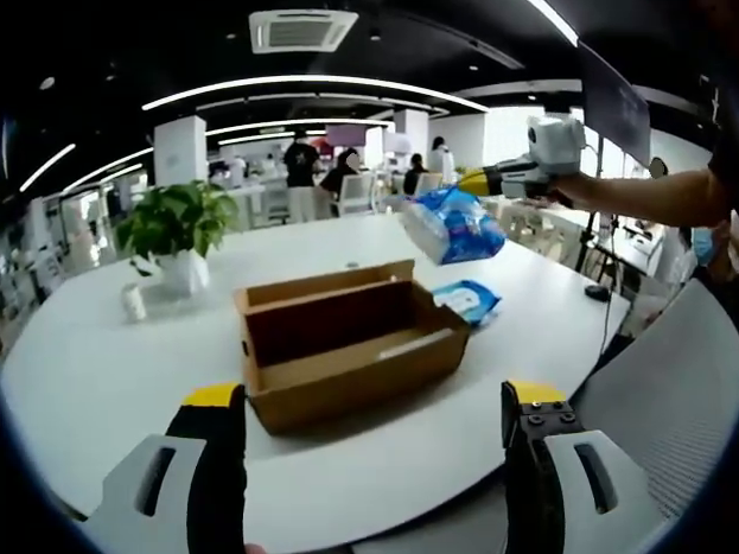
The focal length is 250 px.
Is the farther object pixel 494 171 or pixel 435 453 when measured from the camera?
pixel 494 171

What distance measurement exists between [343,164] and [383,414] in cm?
300.5

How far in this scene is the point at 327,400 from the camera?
25.6 centimetres

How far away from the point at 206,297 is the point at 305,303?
367mm

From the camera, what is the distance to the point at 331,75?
10.878ft

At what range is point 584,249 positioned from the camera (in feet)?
2.570

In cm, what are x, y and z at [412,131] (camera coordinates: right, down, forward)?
(116.7, -404.3, 607.8)

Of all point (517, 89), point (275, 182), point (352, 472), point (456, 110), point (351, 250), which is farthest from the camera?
point (456, 110)

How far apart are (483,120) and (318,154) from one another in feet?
14.614

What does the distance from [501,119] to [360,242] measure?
5.709 metres

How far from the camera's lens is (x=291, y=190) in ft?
9.168

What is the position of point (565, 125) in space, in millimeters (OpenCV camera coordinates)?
(226, -176, 183)

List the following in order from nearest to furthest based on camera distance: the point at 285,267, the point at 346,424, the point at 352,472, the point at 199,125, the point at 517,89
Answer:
the point at 352,472 < the point at 346,424 < the point at 285,267 < the point at 517,89 < the point at 199,125

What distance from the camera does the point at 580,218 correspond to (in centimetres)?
180.6

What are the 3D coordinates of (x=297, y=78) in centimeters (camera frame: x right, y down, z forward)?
(-122.5, -326.9, 308.1)

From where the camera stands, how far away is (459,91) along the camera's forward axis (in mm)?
4443

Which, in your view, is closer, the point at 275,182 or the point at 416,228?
the point at 416,228

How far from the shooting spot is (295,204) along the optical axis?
113.86 inches

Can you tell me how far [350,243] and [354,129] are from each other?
3064 mm

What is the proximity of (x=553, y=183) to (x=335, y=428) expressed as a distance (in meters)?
0.417

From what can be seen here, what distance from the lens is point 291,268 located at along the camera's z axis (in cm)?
69.4

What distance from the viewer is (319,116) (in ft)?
19.493

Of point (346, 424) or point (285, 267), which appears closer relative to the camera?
point (346, 424)
